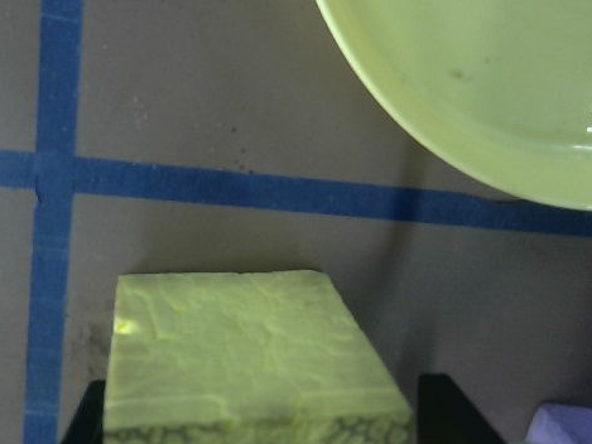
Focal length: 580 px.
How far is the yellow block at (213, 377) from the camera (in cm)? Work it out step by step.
True size ≈ 5.9 cm
Endpoints: (107, 377), (390, 377)
Size in the image = 390 - 107 = 283 px
Depth = focal length × true size / size in the image = 580 × 5.9 / 283 = 12.1 cm
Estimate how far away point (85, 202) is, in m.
0.159
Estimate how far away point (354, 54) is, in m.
0.136
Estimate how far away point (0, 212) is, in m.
0.158
